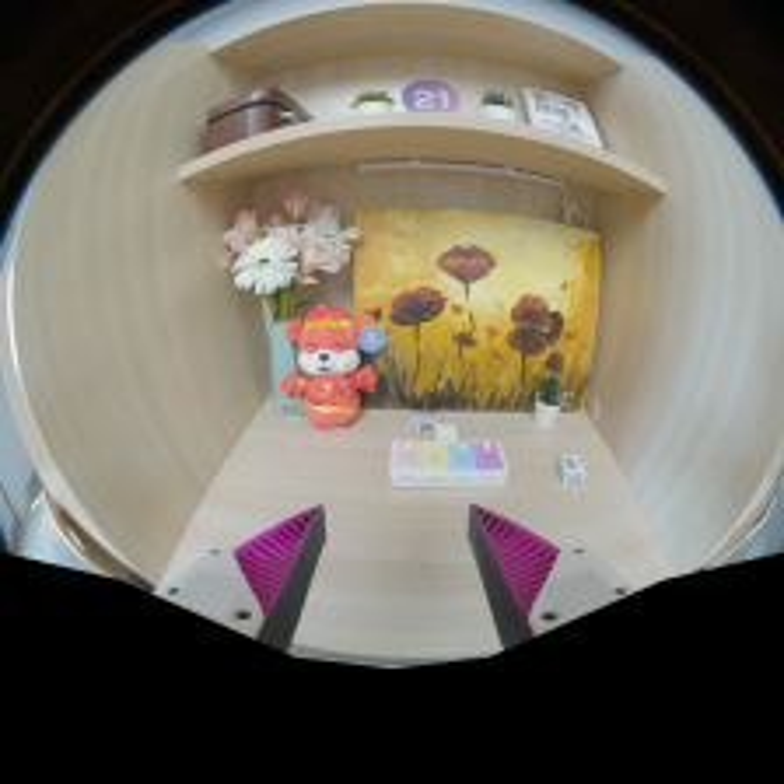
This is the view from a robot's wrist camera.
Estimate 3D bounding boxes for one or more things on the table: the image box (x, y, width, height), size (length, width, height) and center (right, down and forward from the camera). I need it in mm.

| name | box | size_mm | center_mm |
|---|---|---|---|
| small white box | [556, 455, 32, 31] | [50, 36, 24] | [301, 134, 438] |
| white pill organizer box | [388, 441, 120, 45] | [179, 66, 39] | [87, 118, 461] |

